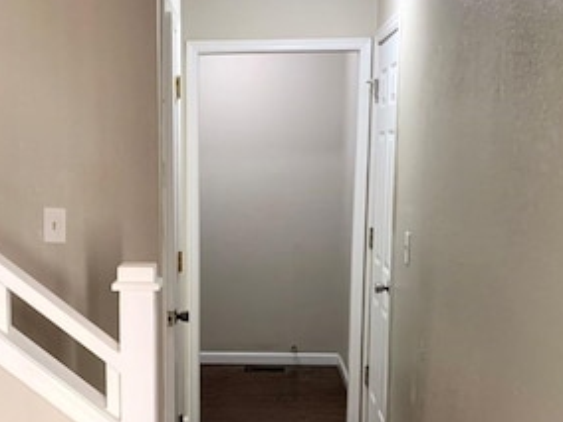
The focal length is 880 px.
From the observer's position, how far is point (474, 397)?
232 cm

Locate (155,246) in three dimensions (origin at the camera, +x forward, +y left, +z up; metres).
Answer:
(2.91, 0.42, -0.12)

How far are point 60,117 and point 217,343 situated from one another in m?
3.35

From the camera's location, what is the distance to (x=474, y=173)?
241 centimetres

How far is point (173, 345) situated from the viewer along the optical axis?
137 inches

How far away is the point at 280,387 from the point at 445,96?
3009mm

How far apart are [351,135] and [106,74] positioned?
2.36m

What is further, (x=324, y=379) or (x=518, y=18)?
(x=324, y=379)

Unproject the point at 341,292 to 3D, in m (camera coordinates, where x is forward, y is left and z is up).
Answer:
(5.90, -0.40, -0.55)

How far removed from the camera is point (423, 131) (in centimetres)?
316

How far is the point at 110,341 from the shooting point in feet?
6.65

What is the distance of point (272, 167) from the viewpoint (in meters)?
5.91

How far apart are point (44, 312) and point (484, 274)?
111 cm

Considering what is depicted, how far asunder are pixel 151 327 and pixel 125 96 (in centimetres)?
110

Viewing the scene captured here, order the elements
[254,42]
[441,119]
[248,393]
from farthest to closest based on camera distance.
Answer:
[248,393] → [254,42] → [441,119]

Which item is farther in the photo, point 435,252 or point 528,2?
point 435,252

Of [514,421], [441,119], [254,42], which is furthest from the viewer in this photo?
[254,42]

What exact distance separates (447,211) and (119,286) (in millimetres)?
1155

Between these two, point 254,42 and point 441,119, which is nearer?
point 441,119

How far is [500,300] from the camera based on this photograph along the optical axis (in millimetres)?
2127

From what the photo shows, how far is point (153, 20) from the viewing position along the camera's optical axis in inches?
114

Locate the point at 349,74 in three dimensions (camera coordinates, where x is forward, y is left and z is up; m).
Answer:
(5.48, -0.40, 0.81)

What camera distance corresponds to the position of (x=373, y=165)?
14.2ft
